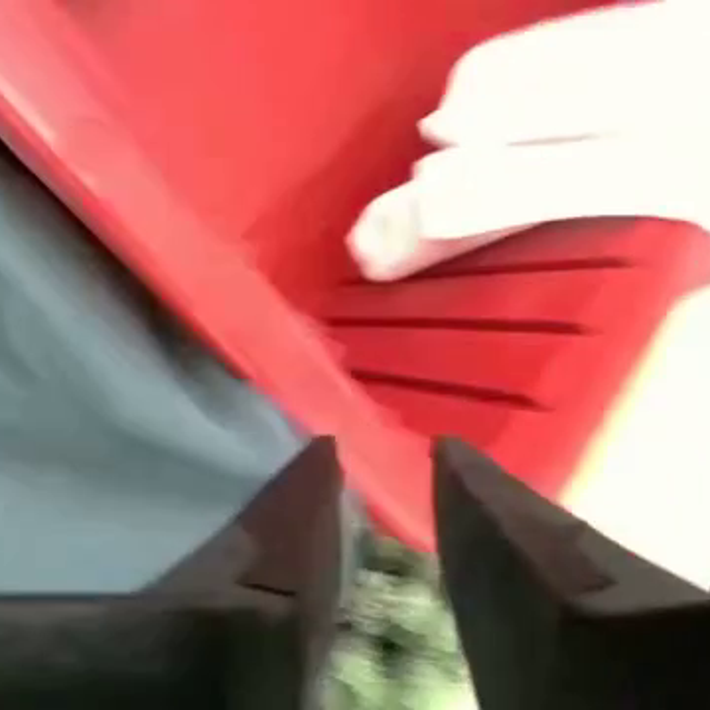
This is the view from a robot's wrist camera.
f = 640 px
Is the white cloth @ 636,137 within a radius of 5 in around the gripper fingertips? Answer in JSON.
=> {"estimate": false}
